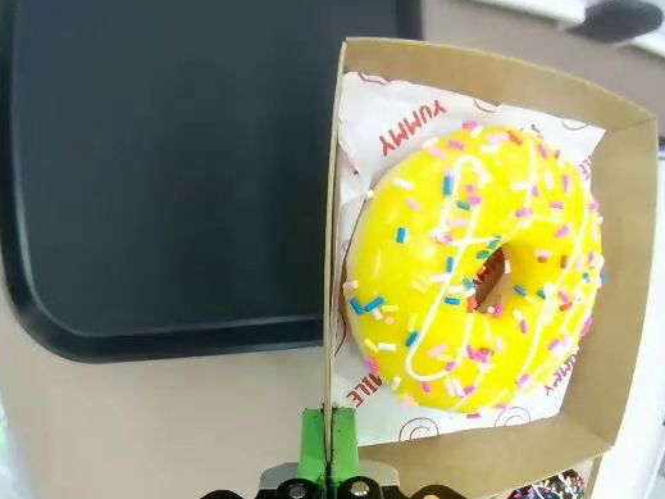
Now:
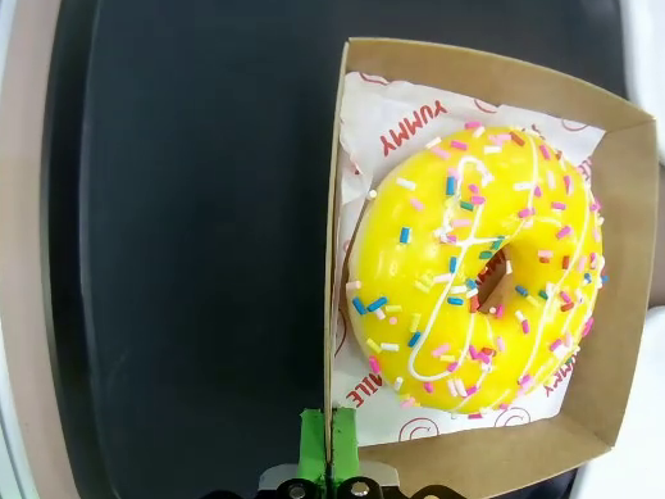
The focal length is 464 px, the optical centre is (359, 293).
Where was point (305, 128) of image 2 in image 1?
[159, 3]
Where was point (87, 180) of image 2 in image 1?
[21, 59]
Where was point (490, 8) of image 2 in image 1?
out of view
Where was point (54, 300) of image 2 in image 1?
out of view
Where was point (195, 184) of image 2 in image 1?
[88, 49]
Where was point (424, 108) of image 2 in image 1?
moved
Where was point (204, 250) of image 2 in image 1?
[93, 90]
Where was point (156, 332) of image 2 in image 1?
[61, 152]
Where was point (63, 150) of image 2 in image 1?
[6, 42]
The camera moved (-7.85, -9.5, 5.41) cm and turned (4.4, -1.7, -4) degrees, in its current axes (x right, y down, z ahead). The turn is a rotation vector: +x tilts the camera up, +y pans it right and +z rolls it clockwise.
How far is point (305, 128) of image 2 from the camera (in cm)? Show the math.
Same point in image 1: (159, 3)
Lens distortion: too large to triangulate
Depth by eye ≈ 18.3 cm
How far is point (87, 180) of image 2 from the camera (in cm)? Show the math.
Same point in image 1: (21, 59)
Lens distortion: too large to triangulate
Depth by eye ≈ 16.9 cm
